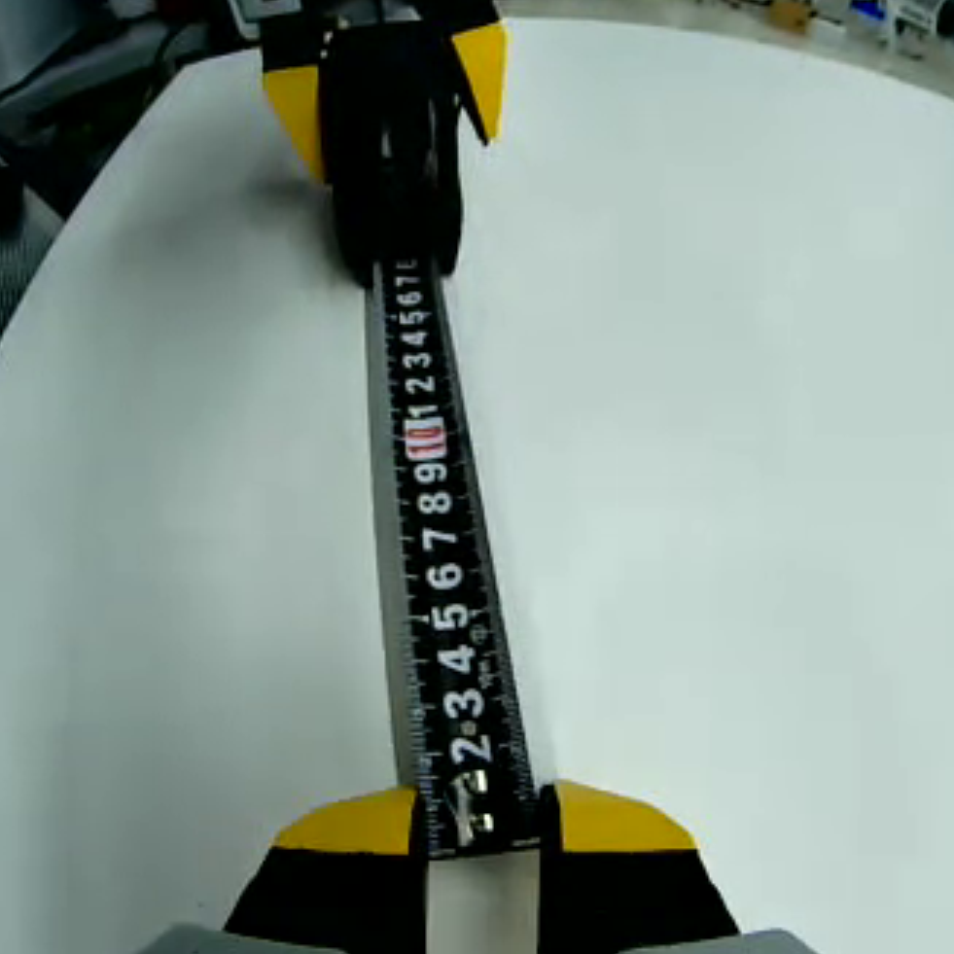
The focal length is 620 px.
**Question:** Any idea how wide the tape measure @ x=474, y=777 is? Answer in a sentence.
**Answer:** From the image, the width of the tape measure @ x=474, y=777 is estimated at 22 mm.

